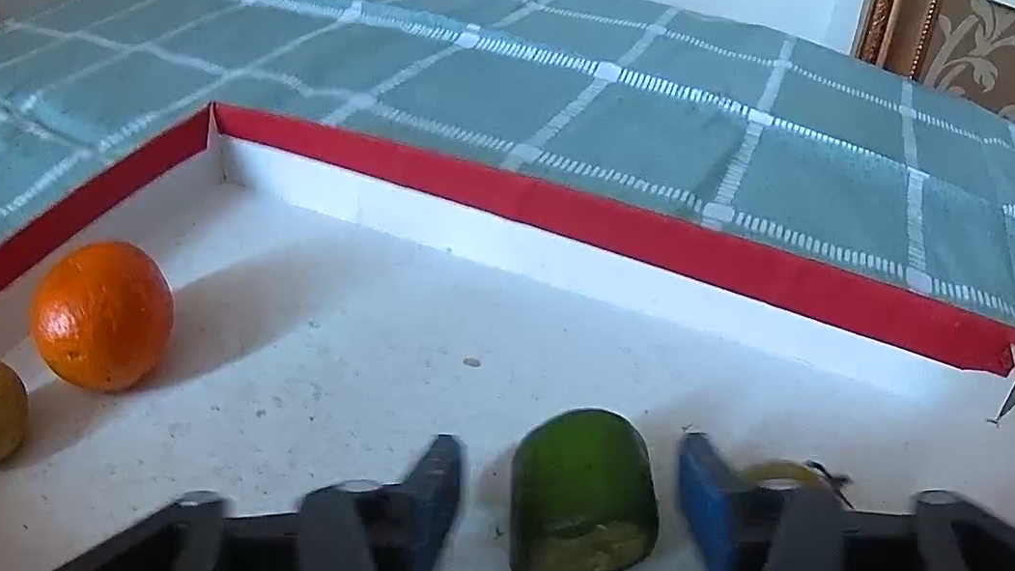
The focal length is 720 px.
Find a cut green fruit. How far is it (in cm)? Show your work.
Pixel: (585, 505)
Edges: (512, 499), (655, 499)
Span in the image = 655 - 512 = 143 px
Actual span: about 3.0 cm
Depth = focal length * actual span / span in the image = 720 * 3.0 / 143 = 15.1 cm
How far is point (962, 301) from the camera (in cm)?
27.1
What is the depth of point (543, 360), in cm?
21.2
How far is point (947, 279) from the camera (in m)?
0.28
